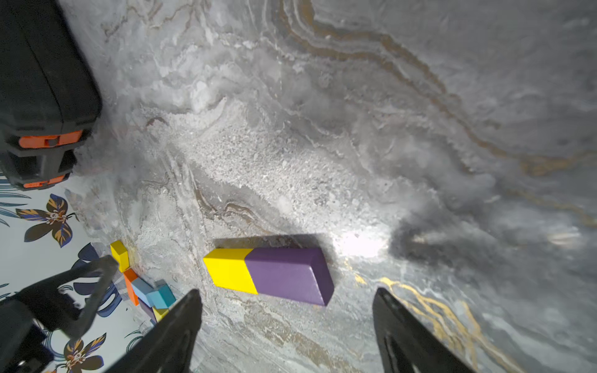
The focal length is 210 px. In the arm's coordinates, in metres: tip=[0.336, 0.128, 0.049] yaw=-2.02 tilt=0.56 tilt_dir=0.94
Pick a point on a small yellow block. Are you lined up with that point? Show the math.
Small yellow block: pixel (119, 250)
Where the gripper would land: (329, 244)
Error right in the image ≈ -0.388 m
Error up in the image ≈ -0.165 m
Image right, in the arm's axes = (cos(yaw), sin(yaw)) = (cos(-2.02), sin(-2.02)) = (-0.434, -0.901)
Image up, in the arm's axes = (-sin(yaw), cos(yaw)) = (0.901, -0.434)
Move = error right * image right + error up * image up = -0.388 * (-0.434, -0.901) + (-0.165) * (0.901, -0.434) = (0.020, 0.421) m
Goal = tip + move = (0.336, 0.128) + (0.020, 0.421) = (0.356, 0.549) m
Length of the move = sqrt(0.020^2 + 0.421^2) = 0.421 m
Lined up (within 0.02 m)? 0.421 >= 0.02, so no
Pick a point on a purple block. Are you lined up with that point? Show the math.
Purple block: pixel (289, 272)
Where the gripper would land: (329, 244)
Error right in the image ≈ -0.019 m
Error up in the image ≈ -0.017 m
Image right, in the arm's axes = (cos(yaw), sin(yaw)) = (cos(-2.02), sin(-2.02)) = (-0.434, -0.901)
Image up, in the arm's axes = (-sin(yaw), cos(yaw)) = (0.901, -0.434)
Move = error right * image right + error up * image up = -0.019 * (-0.434, -0.901) + (-0.017) * (0.901, -0.434) = (-0.007, 0.024) m
Goal = tip + move = (0.336, 0.128) + (-0.007, 0.024) = (0.329, 0.152) m
Length of the move = sqrt((-0.007)^2 + 0.024^2) = 0.025 m
Lined up (within 0.02 m)? 0.025 >= 0.02, so no
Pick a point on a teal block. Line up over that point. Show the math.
Teal block: pixel (162, 298)
Where the gripper would land: (329, 244)
Error right in the image ≈ -0.248 m
Error up in the image ≈ -0.186 m
Image right, in the arm's axes = (cos(yaw), sin(yaw)) = (cos(-2.02), sin(-2.02)) = (-0.434, -0.901)
Image up, in the arm's axes = (-sin(yaw), cos(yaw)) = (0.901, -0.434)
Move = error right * image right + error up * image up = -0.248 * (-0.434, -0.901) + (-0.186) * (0.901, -0.434) = (-0.060, 0.304) m
Goal = tip + move = (0.336, 0.128) + (-0.060, 0.304) = (0.276, 0.432) m
Length of the move = sqrt((-0.060)^2 + 0.304^2) = 0.310 m
Lined up before the move (within 0.02 m)? 0.310 >= 0.02, so no
